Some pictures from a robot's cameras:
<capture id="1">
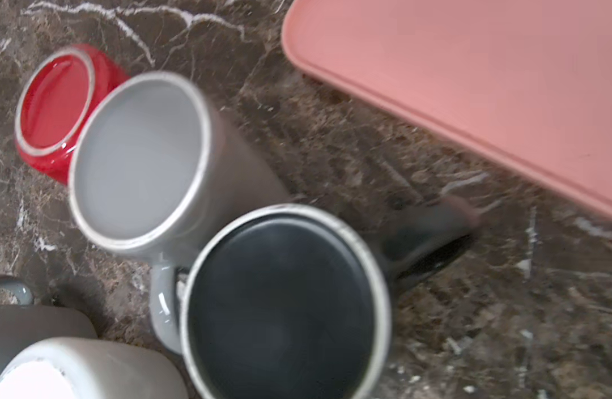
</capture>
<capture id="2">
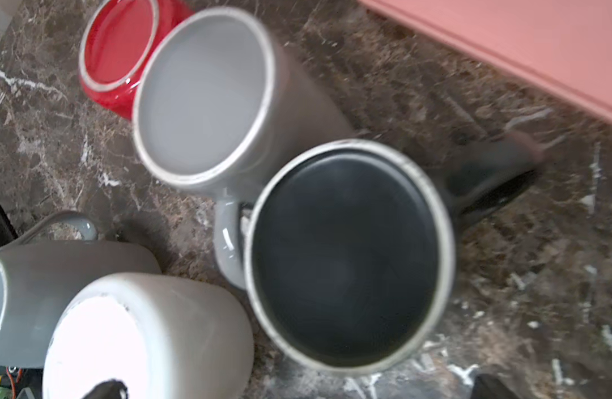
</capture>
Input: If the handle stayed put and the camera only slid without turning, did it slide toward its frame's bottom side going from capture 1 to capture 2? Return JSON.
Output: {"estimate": "yes"}
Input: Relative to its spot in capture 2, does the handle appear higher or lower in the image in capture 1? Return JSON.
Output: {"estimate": "lower"}
